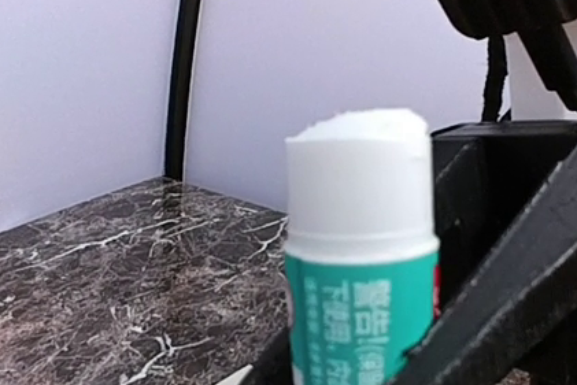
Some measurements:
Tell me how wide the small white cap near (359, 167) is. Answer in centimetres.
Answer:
1.9 cm
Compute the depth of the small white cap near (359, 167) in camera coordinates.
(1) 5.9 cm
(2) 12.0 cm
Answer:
1
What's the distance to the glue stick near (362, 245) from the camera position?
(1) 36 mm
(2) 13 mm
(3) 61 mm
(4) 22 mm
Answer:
3
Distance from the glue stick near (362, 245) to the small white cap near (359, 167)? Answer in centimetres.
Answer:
1.0 cm
